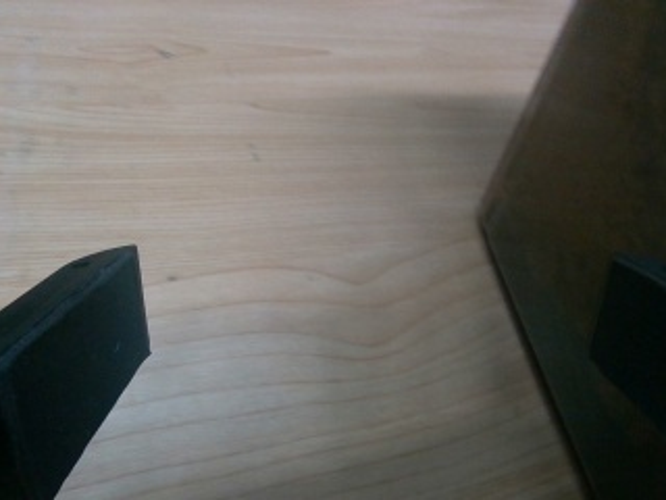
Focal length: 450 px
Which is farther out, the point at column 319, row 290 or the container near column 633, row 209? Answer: the point at column 319, row 290
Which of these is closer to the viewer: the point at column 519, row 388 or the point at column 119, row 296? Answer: the point at column 119, row 296
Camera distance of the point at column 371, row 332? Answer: 15.5 centimetres
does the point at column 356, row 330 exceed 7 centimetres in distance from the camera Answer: yes
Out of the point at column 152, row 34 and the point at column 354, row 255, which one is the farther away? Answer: the point at column 152, row 34
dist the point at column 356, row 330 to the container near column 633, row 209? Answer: 8.7 centimetres
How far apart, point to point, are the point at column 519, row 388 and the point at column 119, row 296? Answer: 13.0 centimetres
